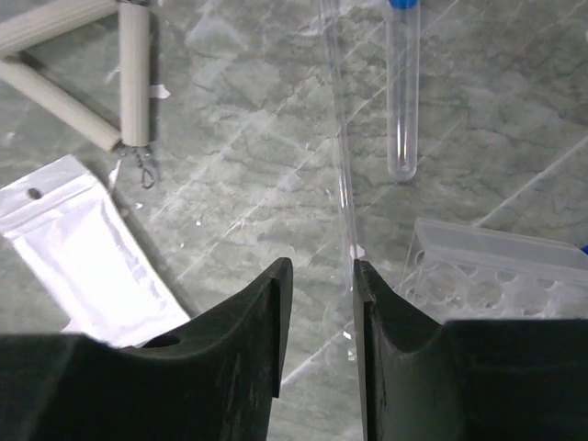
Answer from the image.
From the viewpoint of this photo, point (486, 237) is 0.176 m away.
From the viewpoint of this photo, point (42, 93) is 0.177 m away.
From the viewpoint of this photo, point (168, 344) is 0.075 m away.
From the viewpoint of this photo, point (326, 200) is 0.182 m away.
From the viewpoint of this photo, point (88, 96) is 0.182 m away.
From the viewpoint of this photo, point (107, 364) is 0.039 m away.
